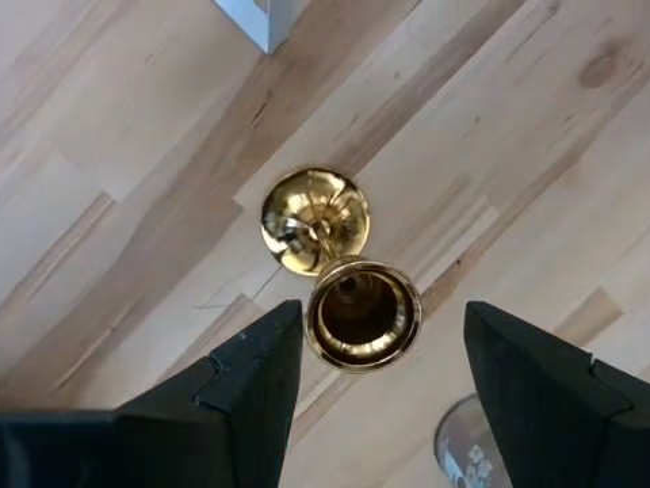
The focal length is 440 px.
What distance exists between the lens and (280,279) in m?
0.284

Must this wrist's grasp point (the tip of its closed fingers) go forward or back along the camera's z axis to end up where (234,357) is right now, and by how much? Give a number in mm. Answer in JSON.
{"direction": "back", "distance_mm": 34}

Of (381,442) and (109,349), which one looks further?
(381,442)

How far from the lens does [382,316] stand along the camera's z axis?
0.124 m

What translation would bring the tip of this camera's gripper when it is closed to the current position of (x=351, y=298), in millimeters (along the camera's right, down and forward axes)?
(-7, -4, 20)

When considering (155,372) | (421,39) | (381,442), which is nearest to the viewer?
(421,39)

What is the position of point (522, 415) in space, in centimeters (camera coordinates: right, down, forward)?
(3.4, 3.0, 7.5)

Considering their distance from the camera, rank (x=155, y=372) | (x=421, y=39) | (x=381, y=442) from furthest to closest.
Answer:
(x=381, y=442)
(x=155, y=372)
(x=421, y=39)

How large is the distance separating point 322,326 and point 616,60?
0.923 ft

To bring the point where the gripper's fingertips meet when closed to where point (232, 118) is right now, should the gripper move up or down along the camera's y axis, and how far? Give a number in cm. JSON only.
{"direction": "up", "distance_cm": 9.3}

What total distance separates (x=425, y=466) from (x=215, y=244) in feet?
0.744

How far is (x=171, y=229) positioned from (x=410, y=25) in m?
0.189

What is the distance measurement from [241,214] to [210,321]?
0.238 feet

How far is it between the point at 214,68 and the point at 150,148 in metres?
0.059

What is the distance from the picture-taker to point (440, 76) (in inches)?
10.48

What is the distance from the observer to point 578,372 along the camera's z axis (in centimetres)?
6.6

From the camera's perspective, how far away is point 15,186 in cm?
25.6

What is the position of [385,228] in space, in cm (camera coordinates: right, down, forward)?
(3.9, -1.0, 28.3)

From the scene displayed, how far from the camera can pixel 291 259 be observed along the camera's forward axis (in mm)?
278

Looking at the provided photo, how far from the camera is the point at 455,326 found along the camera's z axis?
0.993 ft

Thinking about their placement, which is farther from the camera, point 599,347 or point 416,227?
point 599,347

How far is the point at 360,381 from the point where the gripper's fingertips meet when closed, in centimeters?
21.0

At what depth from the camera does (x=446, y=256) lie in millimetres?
291

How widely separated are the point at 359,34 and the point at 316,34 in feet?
0.084

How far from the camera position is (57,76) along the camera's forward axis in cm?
24.7

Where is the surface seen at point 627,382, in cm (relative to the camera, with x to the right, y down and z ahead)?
(4.5, 2.1, 6.2)

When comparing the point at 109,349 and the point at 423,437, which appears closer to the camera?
the point at 109,349
